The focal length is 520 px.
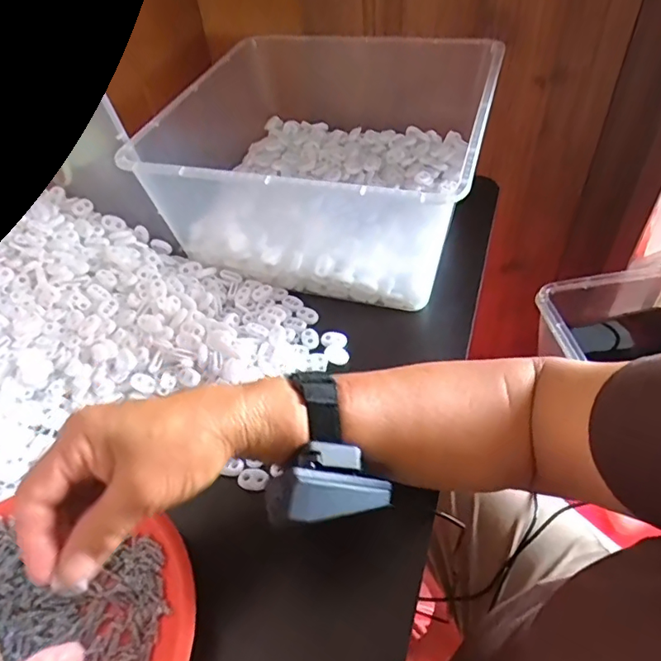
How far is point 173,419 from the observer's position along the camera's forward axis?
0.27m

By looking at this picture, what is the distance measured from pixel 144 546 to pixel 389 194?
291 mm

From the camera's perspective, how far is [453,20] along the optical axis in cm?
58.8

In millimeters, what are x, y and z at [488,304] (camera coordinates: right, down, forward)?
(271, -45, 888)

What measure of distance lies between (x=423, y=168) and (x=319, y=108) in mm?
164

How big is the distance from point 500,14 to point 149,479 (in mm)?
578

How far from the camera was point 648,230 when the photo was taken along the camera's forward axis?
80.8 cm

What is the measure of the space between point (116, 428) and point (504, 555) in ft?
1.39

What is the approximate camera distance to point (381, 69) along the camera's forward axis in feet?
1.90

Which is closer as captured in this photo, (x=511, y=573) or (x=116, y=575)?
(x=116, y=575)

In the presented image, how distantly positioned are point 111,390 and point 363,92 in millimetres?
433

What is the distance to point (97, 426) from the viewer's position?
262 mm

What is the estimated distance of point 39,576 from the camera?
0.841 feet

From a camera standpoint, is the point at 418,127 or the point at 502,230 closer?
the point at 418,127

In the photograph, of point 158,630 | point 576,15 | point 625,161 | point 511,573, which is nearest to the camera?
point 158,630

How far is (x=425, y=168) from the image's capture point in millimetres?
569

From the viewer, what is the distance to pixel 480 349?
3.003 ft

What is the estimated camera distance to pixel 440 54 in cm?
54.0

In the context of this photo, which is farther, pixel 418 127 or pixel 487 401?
pixel 418 127

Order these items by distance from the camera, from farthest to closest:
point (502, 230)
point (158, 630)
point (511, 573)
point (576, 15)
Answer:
point (502, 230) > point (576, 15) > point (511, 573) > point (158, 630)

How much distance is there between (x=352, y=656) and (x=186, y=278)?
34.8 cm

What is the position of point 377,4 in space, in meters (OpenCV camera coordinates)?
(0.051, -0.354, 0.563)

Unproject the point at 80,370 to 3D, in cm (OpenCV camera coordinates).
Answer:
(-20.9, 3.4, 43.4)
